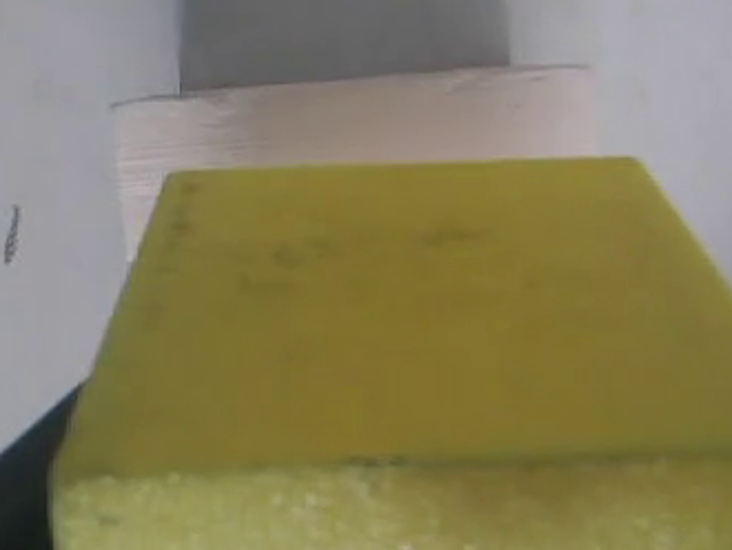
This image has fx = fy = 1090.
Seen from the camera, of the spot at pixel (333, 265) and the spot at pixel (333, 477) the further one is the spot at pixel (333, 265).
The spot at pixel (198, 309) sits 98 millimeters from the camera.
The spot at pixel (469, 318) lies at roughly 95 millimeters from the camera.
